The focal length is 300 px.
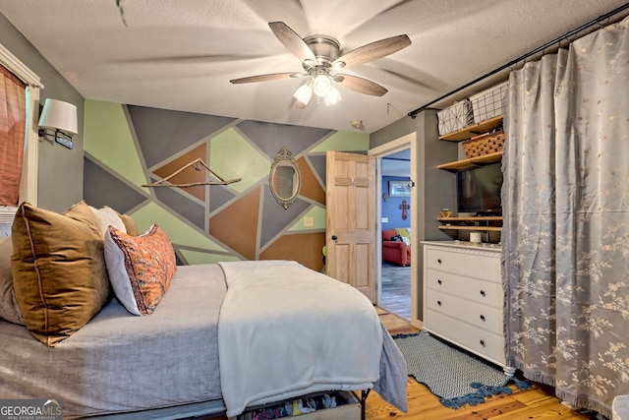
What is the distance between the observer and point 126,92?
9.39ft

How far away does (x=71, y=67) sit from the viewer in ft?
7.79

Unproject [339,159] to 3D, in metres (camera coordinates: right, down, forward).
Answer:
(0.32, -0.65, 3.84)

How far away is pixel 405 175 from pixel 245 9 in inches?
298

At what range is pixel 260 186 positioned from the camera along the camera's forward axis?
12.1 feet

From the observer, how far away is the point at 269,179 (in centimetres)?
371

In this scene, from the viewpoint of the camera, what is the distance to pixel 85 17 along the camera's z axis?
1800 millimetres

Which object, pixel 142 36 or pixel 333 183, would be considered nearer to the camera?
pixel 142 36

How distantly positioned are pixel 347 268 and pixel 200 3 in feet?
10.1

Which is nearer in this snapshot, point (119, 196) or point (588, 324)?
point (588, 324)

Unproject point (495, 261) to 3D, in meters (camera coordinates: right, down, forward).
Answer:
(1.40, 0.39, 2.29)

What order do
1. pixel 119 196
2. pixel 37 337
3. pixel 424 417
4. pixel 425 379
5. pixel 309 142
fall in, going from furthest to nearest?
pixel 309 142, pixel 119 196, pixel 425 379, pixel 424 417, pixel 37 337

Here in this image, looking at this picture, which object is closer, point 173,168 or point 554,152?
point 554,152

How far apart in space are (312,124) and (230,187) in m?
1.30

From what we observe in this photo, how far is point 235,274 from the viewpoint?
7.00 ft

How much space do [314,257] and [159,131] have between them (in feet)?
7.70

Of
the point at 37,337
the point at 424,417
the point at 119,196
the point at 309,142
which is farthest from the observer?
the point at 309,142

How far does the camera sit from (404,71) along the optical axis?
242cm

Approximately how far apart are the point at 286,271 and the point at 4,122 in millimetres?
1966

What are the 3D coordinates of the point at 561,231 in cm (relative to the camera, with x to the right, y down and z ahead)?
(155, 14, 186)

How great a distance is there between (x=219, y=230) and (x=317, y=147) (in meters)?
1.65

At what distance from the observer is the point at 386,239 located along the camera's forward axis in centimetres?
792

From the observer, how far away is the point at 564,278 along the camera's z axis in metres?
1.84
